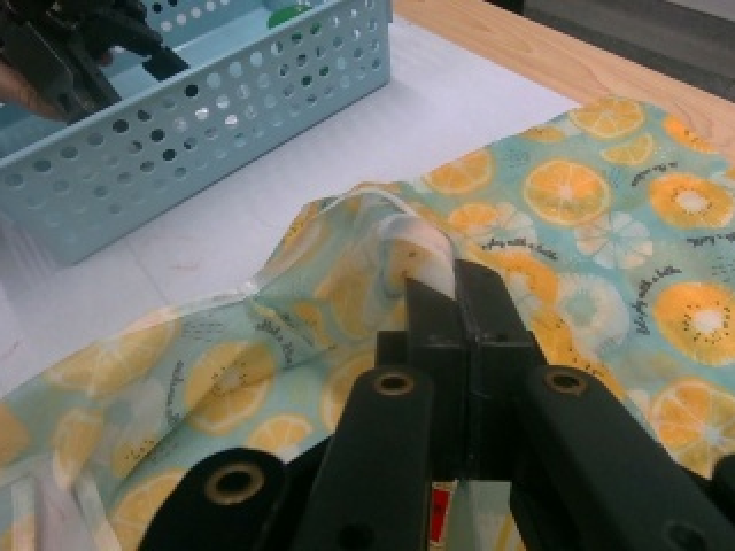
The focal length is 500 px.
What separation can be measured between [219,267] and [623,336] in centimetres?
22.9

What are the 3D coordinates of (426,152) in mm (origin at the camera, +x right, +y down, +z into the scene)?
(41, -84, 341)

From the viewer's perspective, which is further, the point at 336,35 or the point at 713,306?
the point at 336,35

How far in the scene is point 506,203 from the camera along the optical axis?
29.4 centimetres

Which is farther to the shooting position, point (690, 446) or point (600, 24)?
point (600, 24)

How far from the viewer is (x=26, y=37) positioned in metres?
0.283

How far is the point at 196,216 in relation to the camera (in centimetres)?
33.7

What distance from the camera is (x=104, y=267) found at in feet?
1.061

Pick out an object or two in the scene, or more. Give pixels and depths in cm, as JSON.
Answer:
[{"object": "bag", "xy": [632, 230], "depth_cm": 26.8}, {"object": "blue basket", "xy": [203, 138], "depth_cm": 32.3}]

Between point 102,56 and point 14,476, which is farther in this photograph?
point 102,56

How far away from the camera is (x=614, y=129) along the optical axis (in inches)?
12.27

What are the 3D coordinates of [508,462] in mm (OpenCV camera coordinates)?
(23, 30, 79)

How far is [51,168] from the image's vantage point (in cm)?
27.9

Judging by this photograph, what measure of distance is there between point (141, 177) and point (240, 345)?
0.144m

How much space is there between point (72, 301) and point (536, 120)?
324mm

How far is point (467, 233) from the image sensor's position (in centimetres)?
28.8

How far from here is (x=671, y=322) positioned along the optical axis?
0.234 meters

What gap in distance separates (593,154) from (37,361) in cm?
34.7
